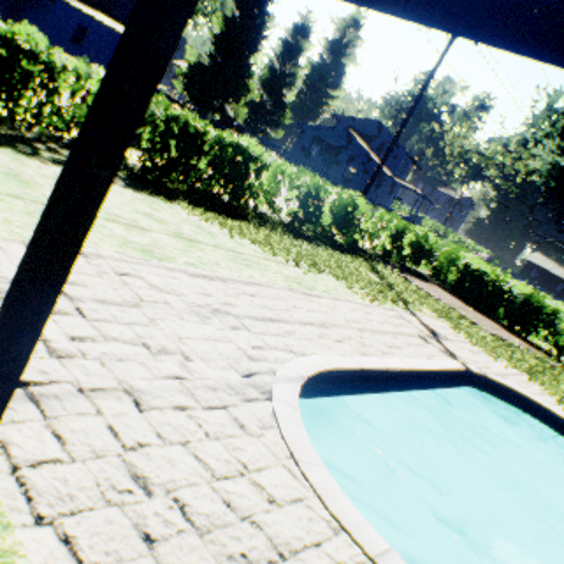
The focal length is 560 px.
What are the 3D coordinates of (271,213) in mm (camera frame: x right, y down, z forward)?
(-329, -2129, 17228)

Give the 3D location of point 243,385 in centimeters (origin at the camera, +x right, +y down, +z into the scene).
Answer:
(-40, 106, 586)

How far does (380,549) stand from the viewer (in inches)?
173

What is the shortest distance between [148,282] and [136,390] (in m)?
2.66

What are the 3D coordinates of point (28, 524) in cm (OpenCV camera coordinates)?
(-134, 128, 303)

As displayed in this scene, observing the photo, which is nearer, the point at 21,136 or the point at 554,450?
the point at 21,136

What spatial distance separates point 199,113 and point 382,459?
41.8 m

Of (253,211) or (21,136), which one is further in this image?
(253,211)

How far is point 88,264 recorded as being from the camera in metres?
6.70

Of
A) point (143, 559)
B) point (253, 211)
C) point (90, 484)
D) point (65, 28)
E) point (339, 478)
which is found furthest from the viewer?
point (65, 28)

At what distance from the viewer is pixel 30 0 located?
41.0 m

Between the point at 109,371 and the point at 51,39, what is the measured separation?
4256 cm

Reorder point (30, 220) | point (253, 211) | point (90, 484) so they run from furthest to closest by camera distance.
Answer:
point (253, 211), point (30, 220), point (90, 484)

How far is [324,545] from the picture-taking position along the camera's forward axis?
4153mm

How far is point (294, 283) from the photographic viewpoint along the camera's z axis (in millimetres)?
11252

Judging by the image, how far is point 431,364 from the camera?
35.1 ft

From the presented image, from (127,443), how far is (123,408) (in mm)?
422

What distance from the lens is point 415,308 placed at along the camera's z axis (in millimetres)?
16120

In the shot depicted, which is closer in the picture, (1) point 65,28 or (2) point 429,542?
(2) point 429,542

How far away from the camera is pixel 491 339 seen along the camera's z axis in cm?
1723

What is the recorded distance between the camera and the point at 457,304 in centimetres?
2214

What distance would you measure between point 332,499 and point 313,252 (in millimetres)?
11696

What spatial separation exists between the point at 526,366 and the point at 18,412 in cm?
1579
